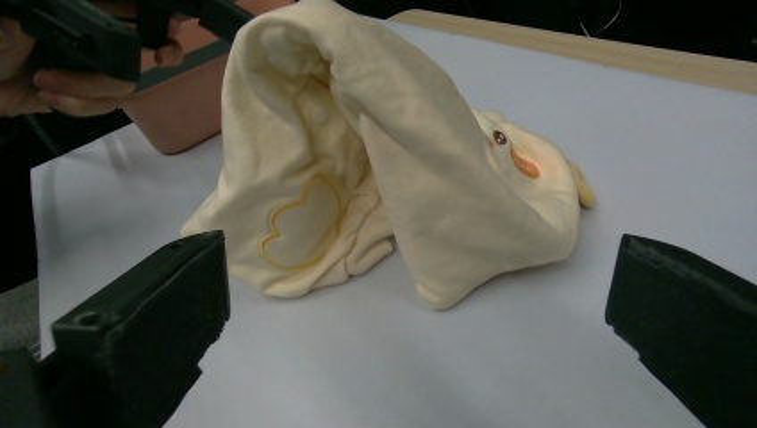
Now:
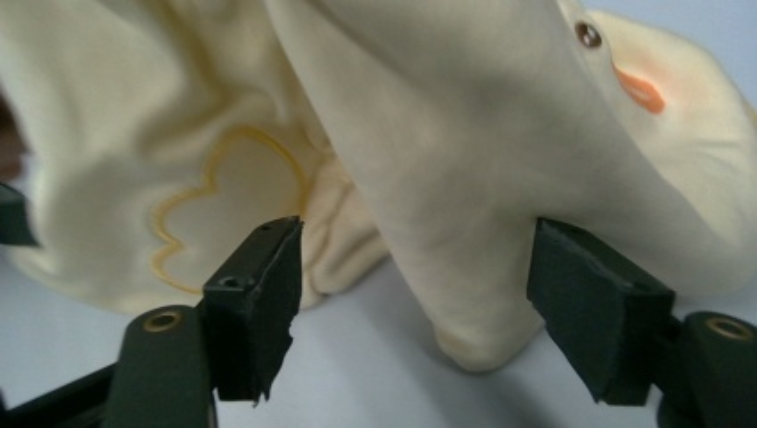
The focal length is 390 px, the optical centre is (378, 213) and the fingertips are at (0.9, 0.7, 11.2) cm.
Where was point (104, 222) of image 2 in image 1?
[247, 214]
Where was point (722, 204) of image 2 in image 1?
[556, 216]
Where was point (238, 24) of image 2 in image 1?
[328, 126]
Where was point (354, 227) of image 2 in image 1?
[371, 234]
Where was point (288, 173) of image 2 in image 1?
[335, 203]
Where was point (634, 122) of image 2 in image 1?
[520, 181]
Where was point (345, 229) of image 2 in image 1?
[366, 235]
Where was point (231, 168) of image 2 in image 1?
[312, 194]
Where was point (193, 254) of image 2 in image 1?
[283, 240]
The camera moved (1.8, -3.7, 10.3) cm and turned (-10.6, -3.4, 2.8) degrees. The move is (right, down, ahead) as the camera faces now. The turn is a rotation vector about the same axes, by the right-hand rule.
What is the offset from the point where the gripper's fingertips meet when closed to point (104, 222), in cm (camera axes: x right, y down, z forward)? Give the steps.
Same point in image 1: (247, 214)
Lens distortion: small
Without the rotation = (247, 214) rotated by (10.6, 3.4, -2.8) degrees = (269, 148)
Disparity in x = 269 − 104 = 165 px
Pixels from centre = 269 − 378 = -109 px
Depth = (focal length × move right − pixels from centre × move ahead) ÷ disparity = (390 × 1.8 − (-109) × 10.3) ÷ 165 = (702 − (-1122.7)) ÷ 165 = 1824.7 ÷ 165 = 11.1 cm
Right of the camera = (x − centre x) × depth ÷ focal length = (104 − 378) × 11.1 ÷ 390 = -7.8 cm
Down from the camera = (y − centre y) × depth ÷ focal length = (222 − 213) × 11.1 ÷ 390 = 0.3 cm
From the fingertips = (right, down, depth) − fingertips = (-7.8, 0.3, 11.1) − (0.9, 0.7, 11.2) = (-8.7, -0.4, -0.1) cm
Between the fingers? no
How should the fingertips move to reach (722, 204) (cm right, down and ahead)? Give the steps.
Same point in image 1: (556, 216)
Lens distortion: small
Without the rotation = (556, 216) rotated by (10.6, 3.4, -2.8) degrees = (587, 132)
Disparity in x = 587 − 722 = -135 px
Pixels from centre = 587 − 378 = 209 px
Depth = (focal length × move right − pixels from centre × move ahead) ÷ disparity = (390 × 1.8 − 209 × 10.3) ÷ (-135) = (702 − 2152.7) ÷ (-135) = -1450.7 ÷ (-135) = 10.7 cm
Right of the camera ≈ 9.6 cm
Down from the camera ≈ -0.3 cm
From the fingertips = (right, down, depth) − fingertips = (9.6, -0.3, 10.7) − (0.9, 0.7, 11.2) = (8.7, -1.0, -0.5) cm
Between the fingers? no
